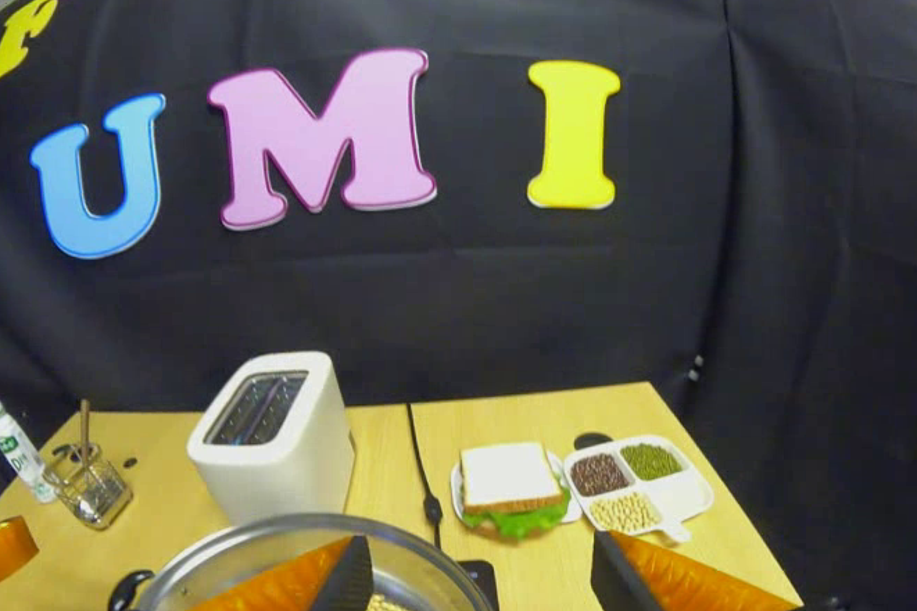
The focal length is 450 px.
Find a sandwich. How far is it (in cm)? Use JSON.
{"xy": [512, 492], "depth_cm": 44.1}
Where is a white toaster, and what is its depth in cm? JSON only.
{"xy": [272, 453], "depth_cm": 37.0}
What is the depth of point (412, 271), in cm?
74.8
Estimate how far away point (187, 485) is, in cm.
53.2
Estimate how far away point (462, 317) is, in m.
0.799
